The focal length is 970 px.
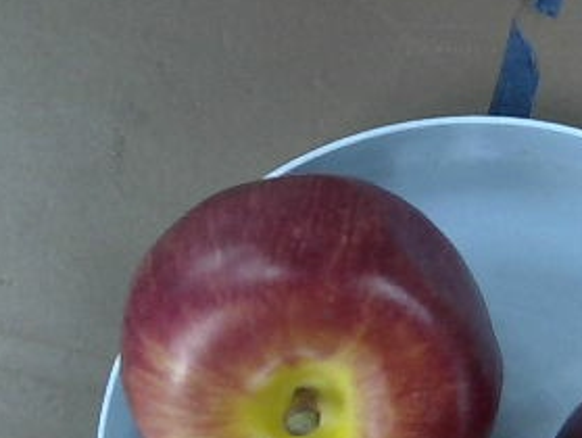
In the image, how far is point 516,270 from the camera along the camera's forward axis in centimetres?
23.4

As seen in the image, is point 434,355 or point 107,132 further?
point 107,132

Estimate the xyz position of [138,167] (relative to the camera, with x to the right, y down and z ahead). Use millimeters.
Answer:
(-38, -13, 249)

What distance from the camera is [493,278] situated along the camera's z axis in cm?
23.6

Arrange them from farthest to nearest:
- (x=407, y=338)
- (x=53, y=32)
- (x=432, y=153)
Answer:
(x=53, y=32) → (x=432, y=153) → (x=407, y=338)

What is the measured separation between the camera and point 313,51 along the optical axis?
238 mm

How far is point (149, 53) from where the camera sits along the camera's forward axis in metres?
0.24

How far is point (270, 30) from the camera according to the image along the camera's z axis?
0.783ft

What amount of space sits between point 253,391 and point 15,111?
0.367 ft

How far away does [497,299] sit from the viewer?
0.777ft

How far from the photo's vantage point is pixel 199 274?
182 mm

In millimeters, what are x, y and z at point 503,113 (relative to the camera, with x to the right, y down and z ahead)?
(52, -26, 233)

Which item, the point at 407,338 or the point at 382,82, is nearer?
the point at 407,338

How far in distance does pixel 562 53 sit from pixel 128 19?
4.19 inches

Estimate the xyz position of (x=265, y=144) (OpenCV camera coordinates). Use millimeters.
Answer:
(-6, -18, 244)

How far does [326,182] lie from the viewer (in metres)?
0.20

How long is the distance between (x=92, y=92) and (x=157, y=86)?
0.02 m

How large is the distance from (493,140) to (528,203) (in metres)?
0.02

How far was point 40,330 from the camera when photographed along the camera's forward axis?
260mm

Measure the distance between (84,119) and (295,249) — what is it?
92 millimetres

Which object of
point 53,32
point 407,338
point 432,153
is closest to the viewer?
point 407,338

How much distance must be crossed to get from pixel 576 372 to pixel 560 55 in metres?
0.08

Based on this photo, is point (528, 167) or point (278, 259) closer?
point (278, 259)
